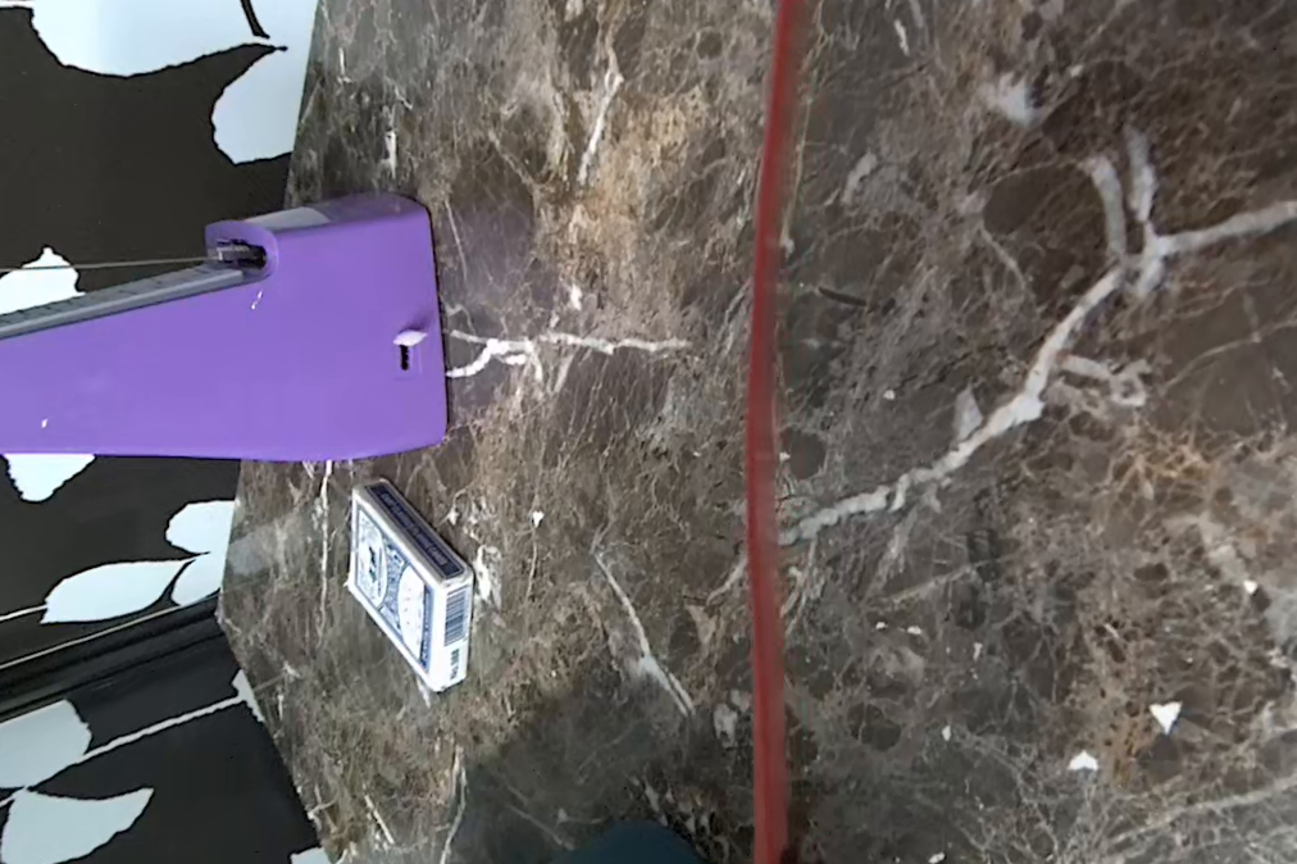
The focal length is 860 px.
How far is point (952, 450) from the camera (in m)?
0.237
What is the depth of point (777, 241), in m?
0.263
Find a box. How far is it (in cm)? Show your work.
Pixel: (410, 582)
Edge pixels: (351, 507), (467, 653)
Apparent span = √((467 − 351)² + (653 − 507)²) = 186 px
True span ≈ 9.9 cm
Distance = focal length × true span / apparent span = 860 × 9.9 / 186 = 45.8 cm
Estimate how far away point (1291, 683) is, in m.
0.192
